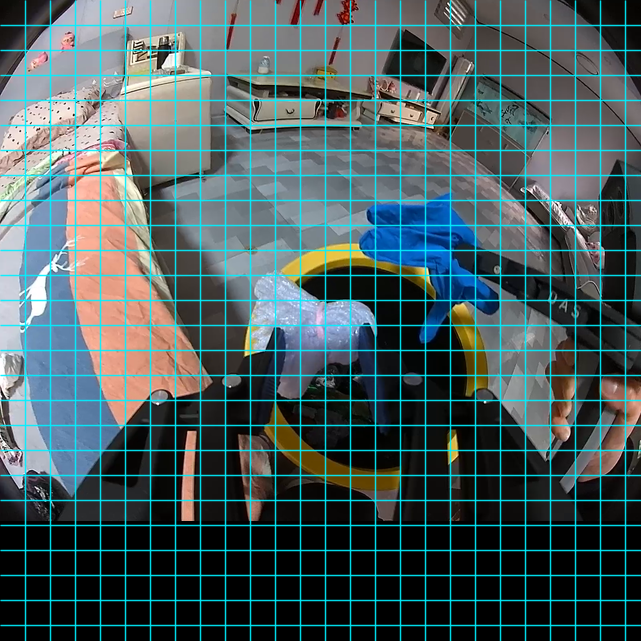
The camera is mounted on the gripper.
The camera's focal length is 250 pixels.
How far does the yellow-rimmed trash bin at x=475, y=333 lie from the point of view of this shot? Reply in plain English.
About 0.26 m.

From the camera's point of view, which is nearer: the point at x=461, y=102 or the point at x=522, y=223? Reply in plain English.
Looks like the point at x=522, y=223.

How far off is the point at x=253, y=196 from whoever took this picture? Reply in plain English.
I'd estimate 1.18 m.

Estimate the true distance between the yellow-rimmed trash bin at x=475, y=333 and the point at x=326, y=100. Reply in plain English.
That's roughly 2.41 m.

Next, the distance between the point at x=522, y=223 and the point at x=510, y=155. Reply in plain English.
Close to 1.76 m.

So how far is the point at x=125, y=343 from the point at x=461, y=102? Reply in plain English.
About 5.51 m.

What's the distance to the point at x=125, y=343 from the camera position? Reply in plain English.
It's 0.18 m away.

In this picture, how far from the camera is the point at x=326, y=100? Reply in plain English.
The camera is 1.93 m from the point at x=326, y=100.

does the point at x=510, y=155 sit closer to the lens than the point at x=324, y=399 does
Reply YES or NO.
NO

